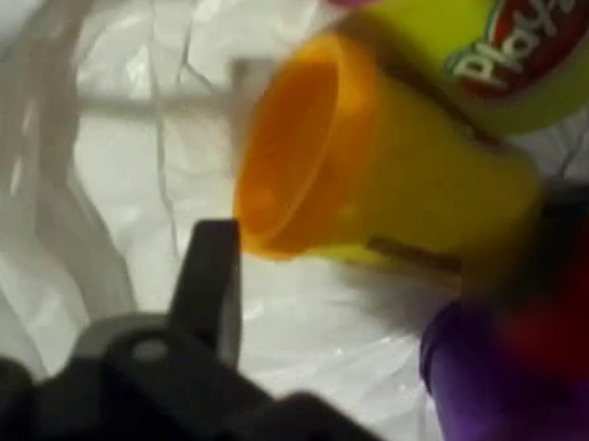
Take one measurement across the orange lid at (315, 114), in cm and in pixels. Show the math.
Actual size ≈ 4.9 cm
Opposite edges: (281, 259), (335, 33)
Size in the image = sqrt((335 - 281)^2 + (259 - 33)^2) = 232 px
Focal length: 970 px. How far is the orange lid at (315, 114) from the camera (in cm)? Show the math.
Depth = focal length * actual size / size in the image = 970 * 4.9 / 232 = 20.5 cm
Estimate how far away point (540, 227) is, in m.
0.215
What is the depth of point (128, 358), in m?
0.112
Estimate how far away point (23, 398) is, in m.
0.105
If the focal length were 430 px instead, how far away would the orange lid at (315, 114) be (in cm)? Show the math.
Depth = focal length * actual size / size in the image = 430 * 4.9 / 232 = 9.1 cm
